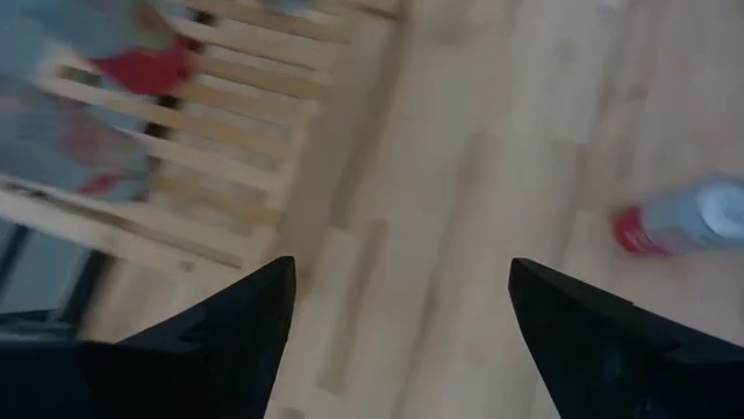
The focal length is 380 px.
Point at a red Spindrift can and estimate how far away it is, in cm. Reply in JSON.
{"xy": [688, 221], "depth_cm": 32.0}
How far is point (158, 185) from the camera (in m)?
0.298
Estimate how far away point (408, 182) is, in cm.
45.7
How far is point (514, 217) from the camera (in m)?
0.440
